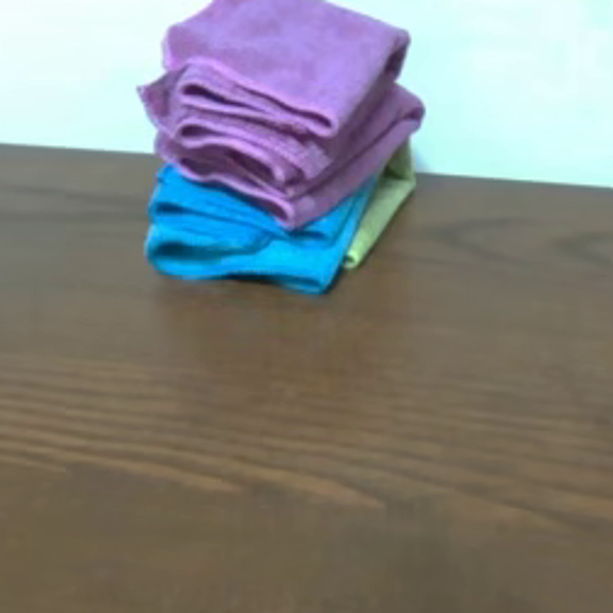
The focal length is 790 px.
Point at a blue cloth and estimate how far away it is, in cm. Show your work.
Pixel: (217, 239)
Edge pixels: (152, 224), (351, 236)
Size in the image = √((351 − 152)² + (236 − 224)²) = 199 px
Real size ≈ 11.5 cm
Depth = focal length × real size / size in the image = 790 × 11.5 / 199 = 45.7 cm
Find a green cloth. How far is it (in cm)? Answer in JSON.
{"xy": [363, 239], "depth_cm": 49.5}
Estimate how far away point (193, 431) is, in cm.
36.4
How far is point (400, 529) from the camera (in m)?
0.322
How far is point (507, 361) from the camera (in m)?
0.414
